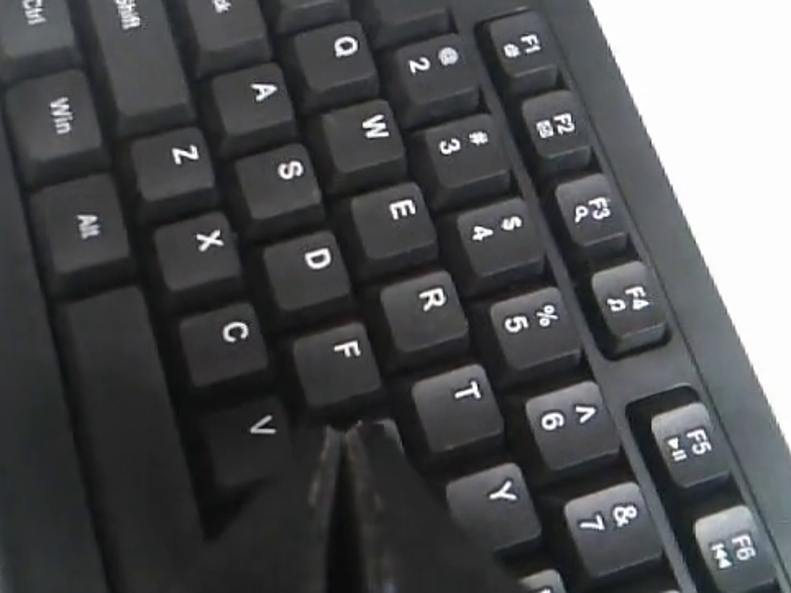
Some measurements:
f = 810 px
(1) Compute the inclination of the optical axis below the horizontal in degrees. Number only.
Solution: 73
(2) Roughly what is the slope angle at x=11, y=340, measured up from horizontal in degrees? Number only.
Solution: 11
